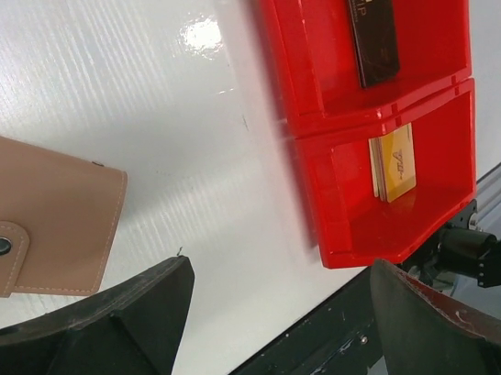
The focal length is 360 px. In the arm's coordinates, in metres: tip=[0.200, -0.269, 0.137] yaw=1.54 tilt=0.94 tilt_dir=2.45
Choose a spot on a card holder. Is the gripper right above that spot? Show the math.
Card holder: pixel (57, 201)
Spot straight below the gripper: (166, 219)
Offset right in the picture: about -0.065 m
Offset up in the picture: about 0.020 m
Picture right, in the arm's axes = (cos(yaw), sin(yaw)) = (cos(1.54), sin(1.54)) = (0.031, 1.000)
Picture up, in the arm's axes = (-sin(yaw), cos(yaw)) = (-1.000, 0.031)
Move = offset right * picture right + offset up * picture up = -0.065 * (0.031, 1.000) + 0.020 * (-1.000, 0.031) = (-0.022, -0.064) m
Goal = tip + move = (0.200, -0.269) + (-0.022, -0.064) = (0.178, -0.333) m
Distance to move = sqrt((-0.022)^2 + (-0.064)^2) = 0.068 m
Lined up (within 0.02 m)? 0.068 >= 0.02, so no
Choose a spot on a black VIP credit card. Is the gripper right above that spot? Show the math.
Black VIP credit card: pixel (372, 16)
Spot straight below the gripper: (166, 219)
Offset right in the picture: about 0.195 m
Offset up in the picture: about 0.169 m
Picture right, in the arm's axes = (cos(yaw), sin(yaw)) = (cos(1.54), sin(1.54)) = (0.031, 1.000)
Picture up, in the arm's axes = (-sin(yaw), cos(yaw)) = (-1.000, 0.031)
Move = offset right * picture right + offset up * picture up = 0.195 * (0.031, 1.000) + 0.169 * (-1.000, 0.031) = (-0.163, 0.200) m
Goal = tip + move = (0.200, -0.269) + (-0.163, 0.200) = (0.037, -0.069) m
Distance to move = sqrt((-0.163)^2 + 0.200^2) = 0.258 m
Lined up (within 0.02 m)? 0.258 >= 0.02, so no
